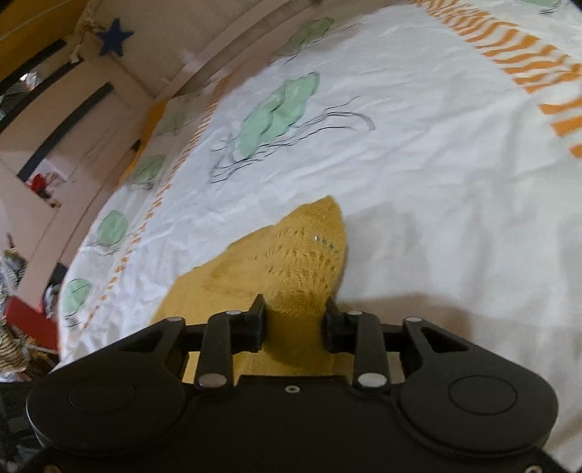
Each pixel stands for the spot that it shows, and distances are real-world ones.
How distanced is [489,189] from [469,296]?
71 millimetres

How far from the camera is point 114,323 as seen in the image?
0.406 m

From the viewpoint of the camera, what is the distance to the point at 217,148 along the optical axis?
1.971ft

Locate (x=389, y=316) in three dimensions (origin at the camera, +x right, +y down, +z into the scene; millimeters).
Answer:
(51, 41, 134)

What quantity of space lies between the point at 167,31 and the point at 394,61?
1.232 m

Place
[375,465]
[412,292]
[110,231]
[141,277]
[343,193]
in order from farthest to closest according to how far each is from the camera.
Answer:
[110,231] > [141,277] > [343,193] > [412,292] > [375,465]

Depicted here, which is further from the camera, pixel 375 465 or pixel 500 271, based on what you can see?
pixel 500 271

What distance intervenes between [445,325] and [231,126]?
2.156ft

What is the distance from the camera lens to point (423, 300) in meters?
0.127

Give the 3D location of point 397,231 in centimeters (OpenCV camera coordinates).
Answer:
(6.6, -0.5, 16.4)

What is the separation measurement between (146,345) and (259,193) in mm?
272

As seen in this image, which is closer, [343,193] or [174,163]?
[343,193]

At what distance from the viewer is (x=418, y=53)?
27.8 centimetres

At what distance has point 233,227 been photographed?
1.076 feet

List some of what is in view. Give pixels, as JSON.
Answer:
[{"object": "blue star", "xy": [115, 36]}]

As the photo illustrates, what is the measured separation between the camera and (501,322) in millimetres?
93

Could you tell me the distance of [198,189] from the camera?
513 millimetres

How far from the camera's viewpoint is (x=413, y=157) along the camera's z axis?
194 mm
